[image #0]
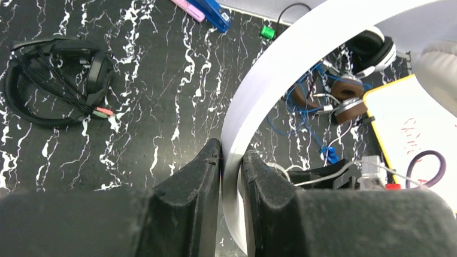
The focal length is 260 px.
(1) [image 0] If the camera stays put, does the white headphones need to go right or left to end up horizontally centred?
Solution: left
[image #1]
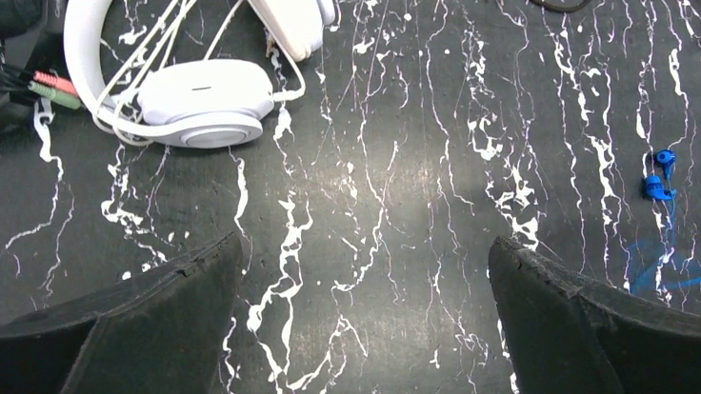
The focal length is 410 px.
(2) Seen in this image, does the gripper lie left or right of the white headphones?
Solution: right
